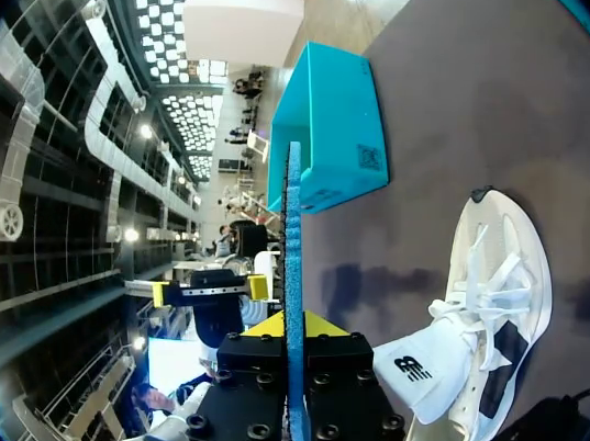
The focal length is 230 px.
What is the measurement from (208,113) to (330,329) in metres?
8.026

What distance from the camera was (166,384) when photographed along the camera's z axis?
141.7 cm

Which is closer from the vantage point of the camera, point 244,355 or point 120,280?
point 244,355

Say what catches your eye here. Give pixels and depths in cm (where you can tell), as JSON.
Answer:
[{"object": "shoe", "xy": [490, 320]}, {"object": "insole", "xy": [292, 266], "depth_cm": 9.1}]

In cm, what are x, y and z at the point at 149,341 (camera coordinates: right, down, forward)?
(-134.9, 111.3, 161.3)

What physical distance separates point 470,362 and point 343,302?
403 millimetres

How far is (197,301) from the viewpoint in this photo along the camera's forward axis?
263 mm

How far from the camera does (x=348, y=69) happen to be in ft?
1.238

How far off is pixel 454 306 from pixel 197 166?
8169 mm

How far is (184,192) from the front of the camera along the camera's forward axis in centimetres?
734.3

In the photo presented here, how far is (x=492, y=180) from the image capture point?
179mm

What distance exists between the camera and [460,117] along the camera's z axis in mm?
213

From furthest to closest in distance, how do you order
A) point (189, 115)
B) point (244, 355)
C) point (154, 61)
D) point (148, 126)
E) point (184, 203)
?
point (184, 203) → point (189, 115) → point (148, 126) → point (154, 61) → point (244, 355)

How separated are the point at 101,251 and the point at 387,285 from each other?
677.9 cm

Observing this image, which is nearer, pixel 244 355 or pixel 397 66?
pixel 244 355

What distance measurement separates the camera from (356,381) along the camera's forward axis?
0.213 ft

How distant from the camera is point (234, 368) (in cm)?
7.1

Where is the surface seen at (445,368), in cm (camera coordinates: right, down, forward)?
(9.1, 8.9, 9.6)
